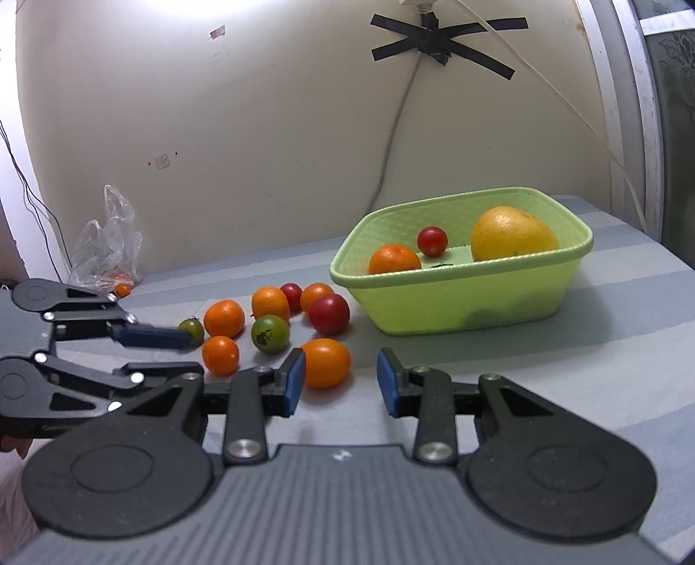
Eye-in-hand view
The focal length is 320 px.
Q1. i need the depth for the orange tomato at column 326, row 362
A1. Approximately 164 mm.

Q2. I want to know how far the crumpled plastic bag at column 107, row 248 is from the camera.
A2. Approximately 493 mm.

Q3. I wonder if the green basket at column 469, row 304 is further away from the camera than the surface at column 115, row 53. Return a boolean.
A3. False

Q4. So which is further, the grey-blue striped cloth at column 608, row 348 or the surface at column 568, row 314?
A4. The surface at column 568, row 314.

Q5. What is the depth value of the surface at column 299, row 330?
A5. Approximately 236 mm.

